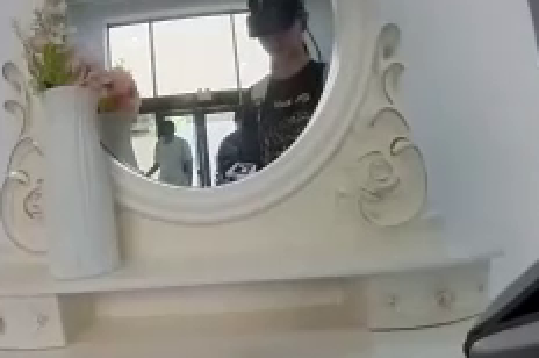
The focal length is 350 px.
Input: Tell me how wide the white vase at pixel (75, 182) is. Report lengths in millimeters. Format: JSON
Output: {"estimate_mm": 82}
